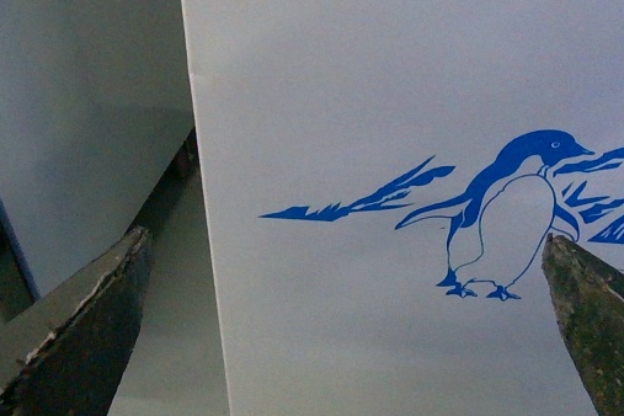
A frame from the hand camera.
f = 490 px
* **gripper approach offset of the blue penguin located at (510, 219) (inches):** 5.9
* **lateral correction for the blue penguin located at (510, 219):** right
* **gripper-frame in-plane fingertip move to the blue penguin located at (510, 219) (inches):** right: 4.4, down: 4.4
